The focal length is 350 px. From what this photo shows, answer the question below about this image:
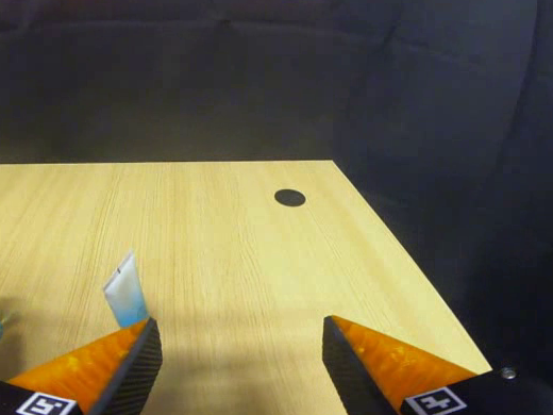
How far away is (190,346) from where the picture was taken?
33.7 centimetres

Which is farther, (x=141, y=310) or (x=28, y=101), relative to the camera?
(x=28, y=101)

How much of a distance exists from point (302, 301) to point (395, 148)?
19.12 inches

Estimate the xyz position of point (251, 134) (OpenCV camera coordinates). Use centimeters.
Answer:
(-4.7, -16.1, 65.1)

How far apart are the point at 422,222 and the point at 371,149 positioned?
25.9 centimetres

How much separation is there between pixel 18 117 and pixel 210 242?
0.446 m

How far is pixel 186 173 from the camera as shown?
2.072 ft

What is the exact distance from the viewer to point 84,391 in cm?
8.5

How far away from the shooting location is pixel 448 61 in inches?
23.66

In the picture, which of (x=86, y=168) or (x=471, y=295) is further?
(x=471, y=295)

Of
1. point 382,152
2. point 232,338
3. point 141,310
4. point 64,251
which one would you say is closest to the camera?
point 141,310

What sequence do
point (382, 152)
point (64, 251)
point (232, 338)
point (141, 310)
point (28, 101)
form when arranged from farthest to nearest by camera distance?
point (382, 152), point (28, 101), point (64, 251), point (232, 338), point (141, 310)

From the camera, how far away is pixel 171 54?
0.483 m

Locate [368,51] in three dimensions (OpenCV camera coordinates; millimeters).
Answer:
(183, -324, 564)

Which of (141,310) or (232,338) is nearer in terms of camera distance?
(141,310)

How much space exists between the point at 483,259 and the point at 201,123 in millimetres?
725

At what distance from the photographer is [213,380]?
30.5 cm

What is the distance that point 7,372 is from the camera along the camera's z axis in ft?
0.780

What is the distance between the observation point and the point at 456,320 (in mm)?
399

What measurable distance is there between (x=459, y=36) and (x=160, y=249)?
73.3 centimetres

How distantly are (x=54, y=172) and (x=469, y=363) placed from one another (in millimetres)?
778

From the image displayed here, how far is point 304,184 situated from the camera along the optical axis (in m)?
0.656

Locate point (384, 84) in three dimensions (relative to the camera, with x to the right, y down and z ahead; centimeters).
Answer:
(22.7, -27.4, 62.8)
